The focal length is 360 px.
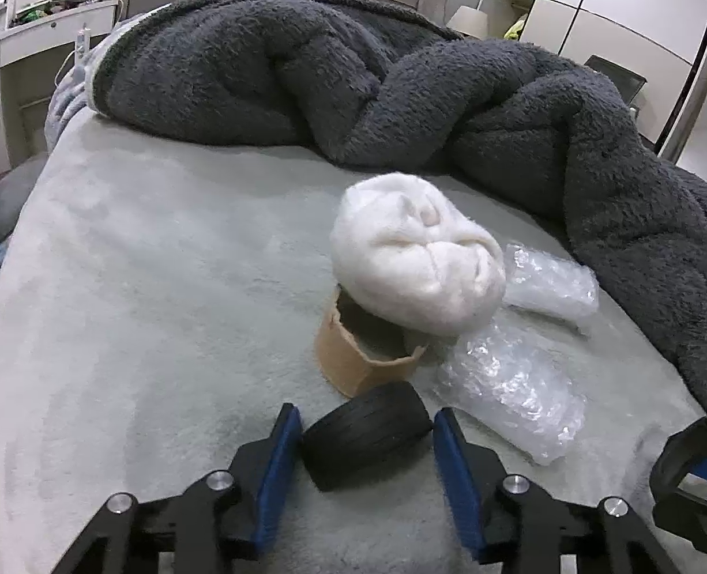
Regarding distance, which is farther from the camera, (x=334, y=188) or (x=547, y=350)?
(x=334, y=188)

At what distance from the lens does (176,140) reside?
0.896ft

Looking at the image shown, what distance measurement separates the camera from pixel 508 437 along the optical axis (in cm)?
12.0

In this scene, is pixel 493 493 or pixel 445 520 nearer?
pixel 493 493

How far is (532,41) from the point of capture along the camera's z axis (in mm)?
1660

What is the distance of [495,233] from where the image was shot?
0.858 feet

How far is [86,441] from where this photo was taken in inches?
3.52

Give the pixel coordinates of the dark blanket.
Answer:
(485, 94)

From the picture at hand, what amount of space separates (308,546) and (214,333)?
89 mm

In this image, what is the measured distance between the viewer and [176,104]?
0.793ft

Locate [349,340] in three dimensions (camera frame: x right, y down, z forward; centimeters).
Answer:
(-0.1, 1.8, 11.7)

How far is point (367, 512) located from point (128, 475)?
79 mm

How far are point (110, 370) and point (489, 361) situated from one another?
147 millimetres

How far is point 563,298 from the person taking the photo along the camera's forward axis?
0.586 ft

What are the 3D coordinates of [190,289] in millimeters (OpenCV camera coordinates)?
(-74, 0, 150)

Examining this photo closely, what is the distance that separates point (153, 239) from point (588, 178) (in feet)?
1.02

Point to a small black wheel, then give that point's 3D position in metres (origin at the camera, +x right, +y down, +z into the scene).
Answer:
(369,434), at (0.005, 0.043, 0.098)

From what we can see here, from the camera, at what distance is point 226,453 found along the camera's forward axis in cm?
10.0

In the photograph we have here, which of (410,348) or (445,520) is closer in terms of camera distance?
(445,520)
